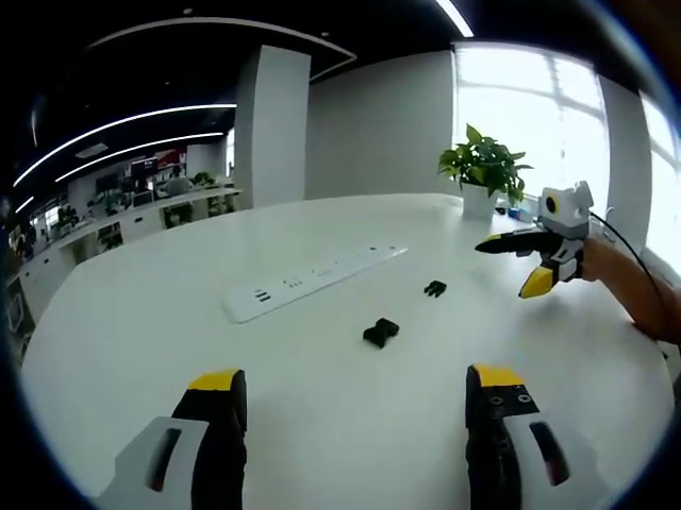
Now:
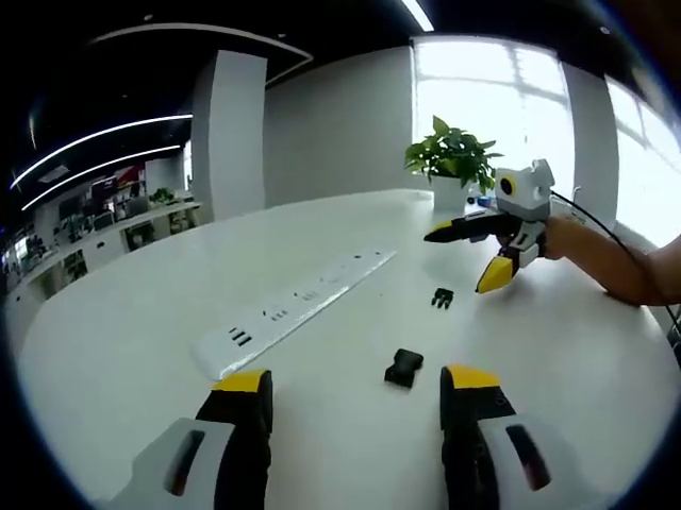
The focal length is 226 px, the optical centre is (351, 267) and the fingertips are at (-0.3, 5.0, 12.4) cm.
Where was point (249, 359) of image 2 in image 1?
[266, 311]
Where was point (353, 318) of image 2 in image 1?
[354, 293]
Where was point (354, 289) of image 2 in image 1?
[363, 273]
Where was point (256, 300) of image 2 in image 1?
[281, 272]
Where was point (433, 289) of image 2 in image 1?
[430, 281]
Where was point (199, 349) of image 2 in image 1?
[226, 299]
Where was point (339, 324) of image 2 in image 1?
[342, 296]
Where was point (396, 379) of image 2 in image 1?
[372, 337]
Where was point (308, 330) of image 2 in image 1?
[316, 297]
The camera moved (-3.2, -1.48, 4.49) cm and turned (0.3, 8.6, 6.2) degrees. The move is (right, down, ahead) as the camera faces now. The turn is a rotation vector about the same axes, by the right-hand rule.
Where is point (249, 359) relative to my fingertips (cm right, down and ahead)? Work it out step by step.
Same point in image 1: (266, 311)
Lens distortion: too large to triangulate
Depth by eye ≈ 14.9 cm
Right of the camera ≈ -7.7 cm
Down from the camera ≈ 7.0 cm
From the fingertips = (right, down, depth) - fingertips = (-7.7, 7.0, 14.9) - (-0.3, 5.0, 12.4) = (-7.4, 2.0, 2.5) cm
Between the fingers? no
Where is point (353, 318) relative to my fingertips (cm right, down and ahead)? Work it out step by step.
Same point in image 1: (354, 293)
Lens distortion: small
Without the rotation = (354, 293) rotated by (-0.3, -8.6, -6.2) degrees = (323, 296)
Shift in x = 323 - 353 = -30 px
Pixels from centre = 323 - 351 = -28 px
Depth = (focal length * move right - pixels from centre * move ahead) / shift = (226 * (-3.2) - (-28) * 4.49) / (-30) = (-723.2 - (-125.72)) / (-30) = -597.48 / (-30) = 19.9 cm
Right of the camera = (x - centre x) * depth / focal length = (353 - 351) * 19.9 / 226 = 0.2 cm
Down from the camera = (y - centre y) * depth / focal length = (318 - 267) * 19.9 / 226 = 4.5 cm
From the fingertips = (right, down, depth) - fingertips = (0.2, 4.5, 19.9) - (-0.3, 5.0, 12.4) = (0.5, -0.5, 7.5) cm
Between the fingers? no
